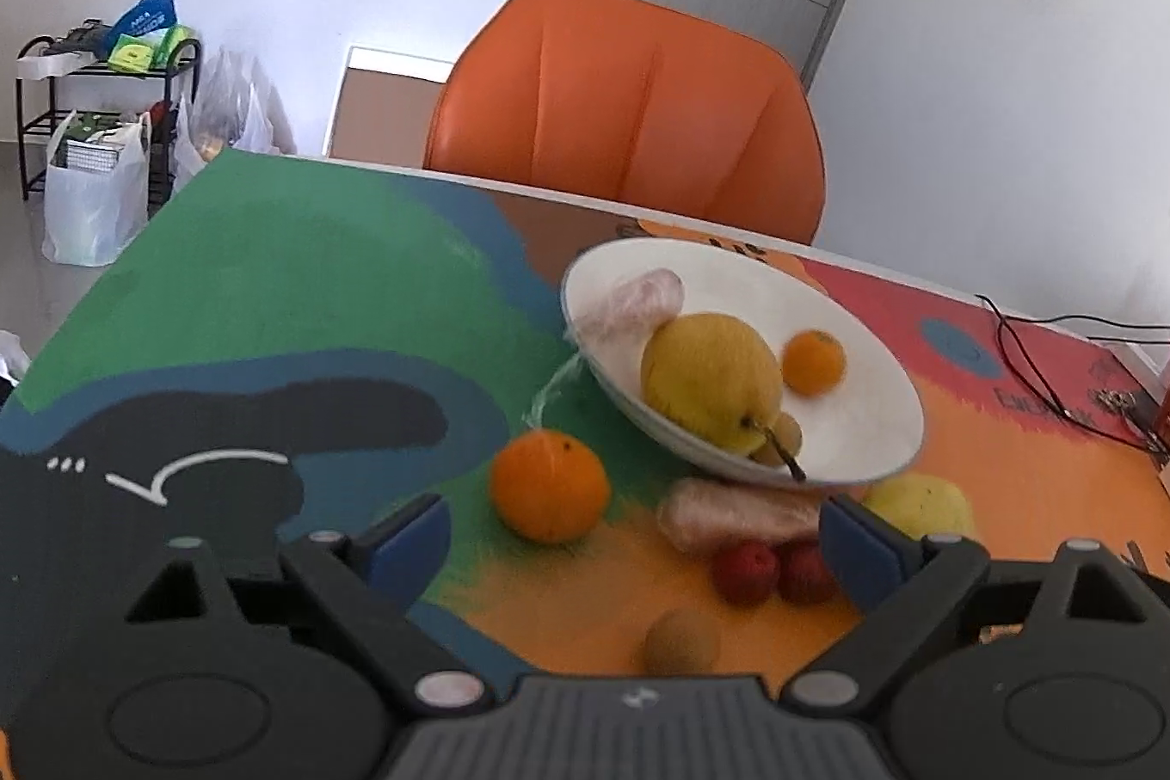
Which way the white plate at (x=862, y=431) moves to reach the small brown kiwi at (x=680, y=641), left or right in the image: left.
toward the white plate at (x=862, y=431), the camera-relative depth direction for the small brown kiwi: farther
